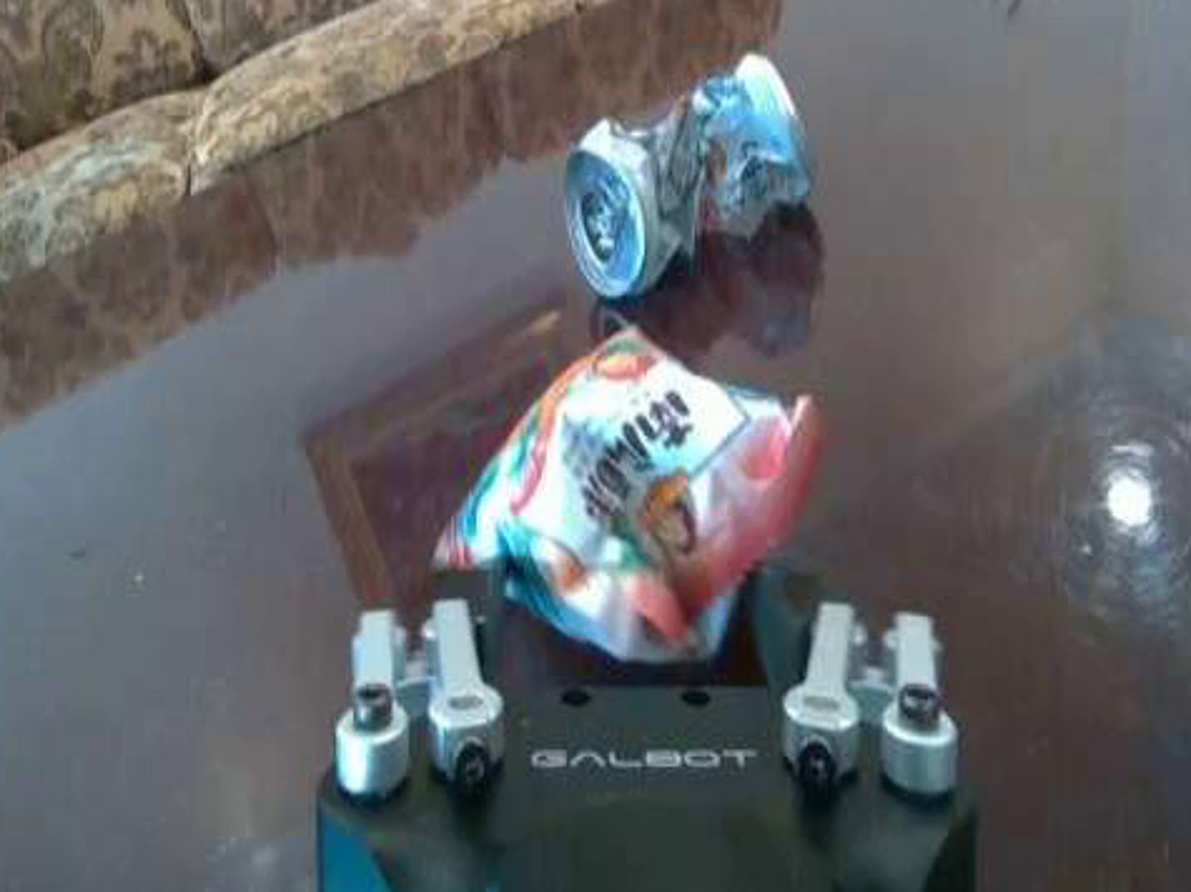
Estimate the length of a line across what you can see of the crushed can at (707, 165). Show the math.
Real size ~ 11.7 cm
Edges: (569, 235), (800, 120)
Size in pixels = sqrt((800 - 569)**2 + (235 - 120)**2) = 258 px
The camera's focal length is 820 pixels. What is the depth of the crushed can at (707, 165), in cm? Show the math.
Distance = focal length * real size / size in pixels = 820 * 11.7 / 258 = 37.2 cm
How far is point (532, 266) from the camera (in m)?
0.434
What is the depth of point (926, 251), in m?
0.350
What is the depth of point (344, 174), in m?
0.640
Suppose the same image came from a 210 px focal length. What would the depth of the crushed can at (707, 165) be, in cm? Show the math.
Distance = focal length * real size / size in pixels = 210 * 11.7 / 258 = 9.5 cm
